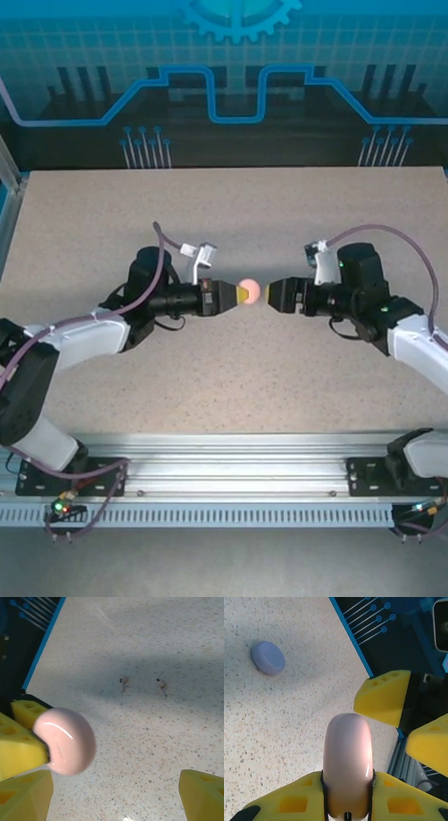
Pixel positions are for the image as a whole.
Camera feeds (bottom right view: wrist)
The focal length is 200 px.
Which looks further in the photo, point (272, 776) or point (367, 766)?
point (272, 776)

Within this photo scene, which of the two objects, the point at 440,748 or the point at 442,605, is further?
the point at 442,605

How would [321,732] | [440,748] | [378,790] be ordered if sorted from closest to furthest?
[378,790]
[440,748]
[321,732]

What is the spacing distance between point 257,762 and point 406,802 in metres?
0.206

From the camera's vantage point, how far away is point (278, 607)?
1.241ft

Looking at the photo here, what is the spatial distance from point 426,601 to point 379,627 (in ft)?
0.482

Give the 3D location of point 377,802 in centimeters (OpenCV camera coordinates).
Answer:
(1.3, 3.0, 6.4)

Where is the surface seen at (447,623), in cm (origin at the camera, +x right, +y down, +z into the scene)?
(8.9, -6.8, 15.6)

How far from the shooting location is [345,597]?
642 mm

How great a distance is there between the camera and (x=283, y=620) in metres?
0.375

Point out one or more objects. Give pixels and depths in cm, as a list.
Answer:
- matte purple case (268, 658): 28.2 cm

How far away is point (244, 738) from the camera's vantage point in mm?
233

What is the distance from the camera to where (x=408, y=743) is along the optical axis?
11.2 cm

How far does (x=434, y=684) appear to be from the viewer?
0.194 m

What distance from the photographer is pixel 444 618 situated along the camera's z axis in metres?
0.156

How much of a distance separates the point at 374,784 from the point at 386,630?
2.065ft

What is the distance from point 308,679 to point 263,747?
6.51 inches

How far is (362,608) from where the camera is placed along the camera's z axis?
632mm
